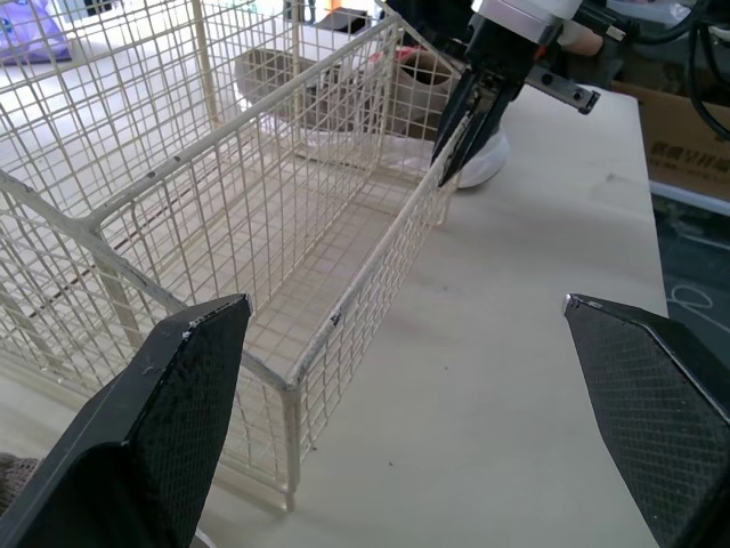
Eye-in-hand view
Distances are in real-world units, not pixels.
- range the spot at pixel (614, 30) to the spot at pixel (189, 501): 297 mm
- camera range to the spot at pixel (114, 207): 130 mm
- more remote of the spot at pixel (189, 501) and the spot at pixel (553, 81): the spot at pixel (553, 81)
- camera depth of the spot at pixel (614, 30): 246 mm
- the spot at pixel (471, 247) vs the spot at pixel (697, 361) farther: the spot at pixel (471, 247)
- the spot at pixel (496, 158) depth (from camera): 414 mm
